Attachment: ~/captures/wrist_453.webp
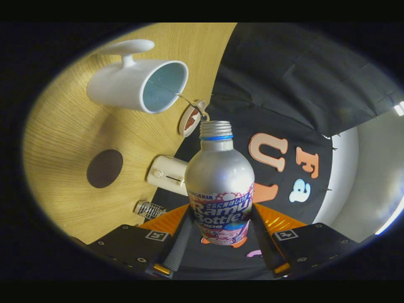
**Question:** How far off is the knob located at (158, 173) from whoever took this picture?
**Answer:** Roughly 45.0 cm

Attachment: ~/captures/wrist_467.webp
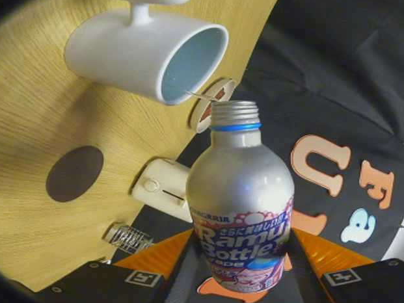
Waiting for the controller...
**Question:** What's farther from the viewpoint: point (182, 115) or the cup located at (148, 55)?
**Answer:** Point (182, 115)

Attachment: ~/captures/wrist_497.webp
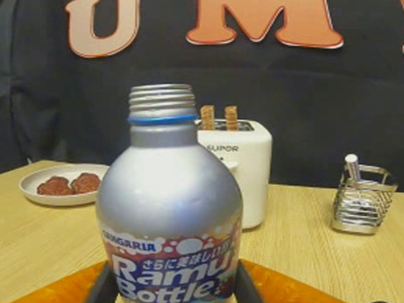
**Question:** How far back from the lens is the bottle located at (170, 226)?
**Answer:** Roughly 10.0 cm

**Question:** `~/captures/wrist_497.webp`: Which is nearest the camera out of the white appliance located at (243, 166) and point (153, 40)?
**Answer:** The white appliance located at (243, 166)

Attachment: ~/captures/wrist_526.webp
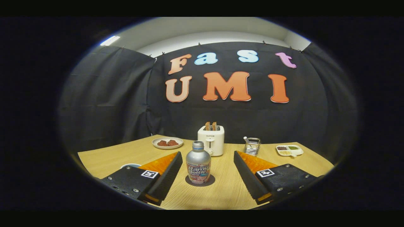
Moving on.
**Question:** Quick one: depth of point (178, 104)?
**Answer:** Roughly 91.4 cm

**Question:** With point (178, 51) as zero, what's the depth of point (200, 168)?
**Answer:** Roughly -62.7 cm

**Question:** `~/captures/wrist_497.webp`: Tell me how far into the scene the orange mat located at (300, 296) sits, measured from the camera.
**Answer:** Roughly 10.4 cm

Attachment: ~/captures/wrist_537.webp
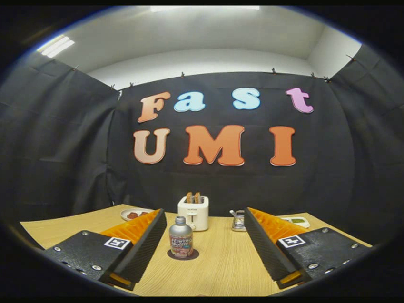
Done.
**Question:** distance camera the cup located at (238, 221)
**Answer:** Roughly 59.9 cm

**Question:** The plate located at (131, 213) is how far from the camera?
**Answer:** Roughly 75.3 cm

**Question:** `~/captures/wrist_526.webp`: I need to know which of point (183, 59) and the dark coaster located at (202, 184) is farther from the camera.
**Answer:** Point (183, 59)

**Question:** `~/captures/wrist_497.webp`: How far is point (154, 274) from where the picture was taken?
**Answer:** Roughly 10.6 cm

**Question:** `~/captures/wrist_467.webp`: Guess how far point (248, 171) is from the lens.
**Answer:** Roughly 10.2 cm

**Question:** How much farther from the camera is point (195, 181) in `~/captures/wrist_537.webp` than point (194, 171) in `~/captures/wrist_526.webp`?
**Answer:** 69.2 cm

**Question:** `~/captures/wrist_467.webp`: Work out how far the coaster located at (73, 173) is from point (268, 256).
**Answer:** Roughly 23.6 cm

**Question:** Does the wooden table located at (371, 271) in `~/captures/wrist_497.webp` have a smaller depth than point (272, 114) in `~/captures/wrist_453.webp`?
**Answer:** Yes

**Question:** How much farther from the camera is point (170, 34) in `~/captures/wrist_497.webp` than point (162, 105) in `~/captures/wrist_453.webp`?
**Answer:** 53.4 cm

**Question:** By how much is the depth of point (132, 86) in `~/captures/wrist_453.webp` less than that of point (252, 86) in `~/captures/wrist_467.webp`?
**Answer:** 75.0 cm

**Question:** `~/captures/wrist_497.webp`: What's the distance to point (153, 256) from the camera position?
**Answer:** Roughly 10.3 cm

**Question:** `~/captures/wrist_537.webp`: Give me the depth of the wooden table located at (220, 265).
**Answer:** Roughly 34.3 cm

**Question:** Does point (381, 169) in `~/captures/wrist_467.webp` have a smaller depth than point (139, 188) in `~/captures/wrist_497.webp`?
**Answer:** No

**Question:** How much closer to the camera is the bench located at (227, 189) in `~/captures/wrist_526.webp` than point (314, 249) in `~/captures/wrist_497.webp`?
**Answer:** 9.9 cm

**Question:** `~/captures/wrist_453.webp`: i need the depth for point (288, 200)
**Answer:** Roughly 72.8 cm

